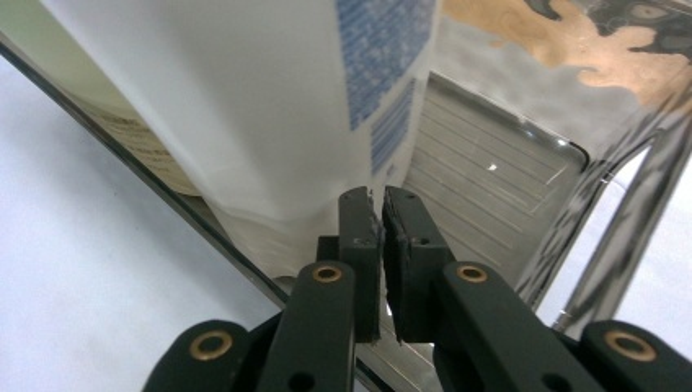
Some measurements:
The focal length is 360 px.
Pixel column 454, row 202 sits 17.0 cm from the camera.
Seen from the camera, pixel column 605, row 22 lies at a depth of 13.5 cm.
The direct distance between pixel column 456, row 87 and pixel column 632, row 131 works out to 8.7 cm.
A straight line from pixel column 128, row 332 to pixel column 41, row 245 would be 6.8 cm long.
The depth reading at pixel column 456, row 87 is 20.1 cm.
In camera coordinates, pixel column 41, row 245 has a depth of 17.1 cm.
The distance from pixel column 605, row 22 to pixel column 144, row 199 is 21.8 cm.
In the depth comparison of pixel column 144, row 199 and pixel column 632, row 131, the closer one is pixel column 632, row 131.
